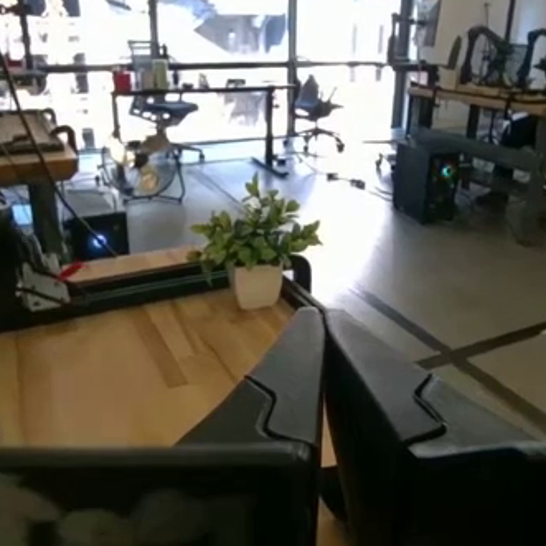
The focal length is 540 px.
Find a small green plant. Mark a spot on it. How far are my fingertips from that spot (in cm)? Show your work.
Where the fingertips would meet: pixel (334, 336), depth ≈ 10.9 cm
Small green plant: pixel (254, 240), depth ≈ 68.8 cm
Forward = object depth − fingertip depth = 68.8 − 10.9 = 57.9 cm
Right of the fingertips ≈ -4.6 cm
Down from the fingertips ≈ -2.5 cm
Straight-line distance = √(forward² + right² + down²) = √(57.9² + (-4.6)² + (-2.5)²) = 58.1 cm
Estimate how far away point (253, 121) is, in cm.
507.4
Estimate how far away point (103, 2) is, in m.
4.29
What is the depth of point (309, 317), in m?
0.10
